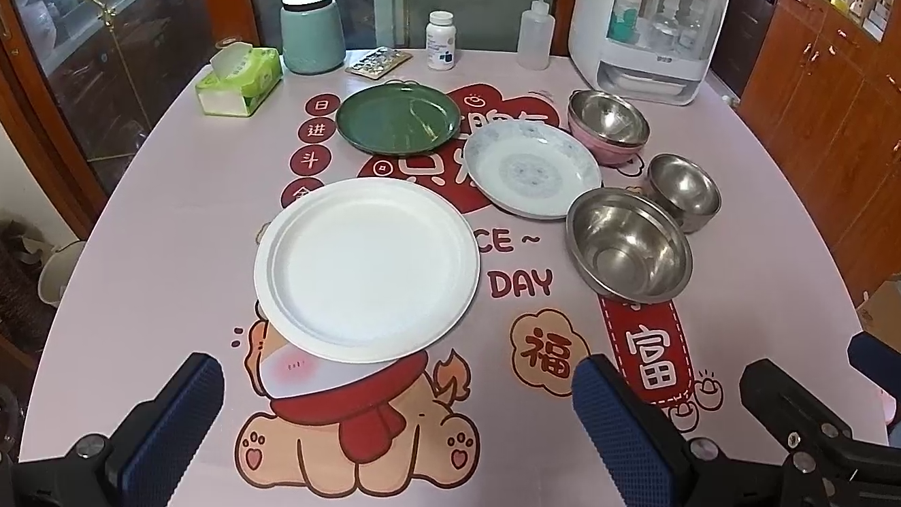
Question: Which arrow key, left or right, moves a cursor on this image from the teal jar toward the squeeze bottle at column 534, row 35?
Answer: right

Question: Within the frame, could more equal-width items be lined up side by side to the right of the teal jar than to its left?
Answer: yes

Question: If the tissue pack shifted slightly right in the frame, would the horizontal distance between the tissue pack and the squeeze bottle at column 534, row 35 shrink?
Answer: yes

